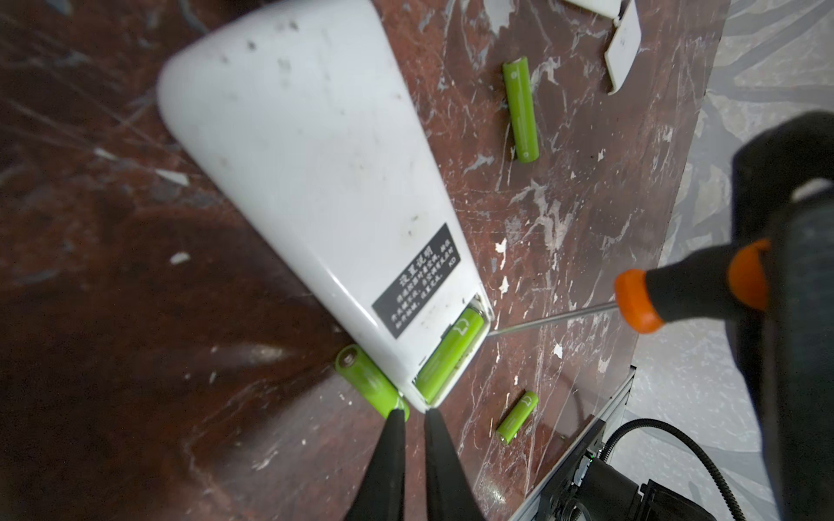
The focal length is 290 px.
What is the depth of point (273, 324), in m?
0.087
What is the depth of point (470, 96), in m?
0.122
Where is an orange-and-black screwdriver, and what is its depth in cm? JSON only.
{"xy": [713, 285], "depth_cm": 7.5}
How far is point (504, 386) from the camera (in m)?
0.203
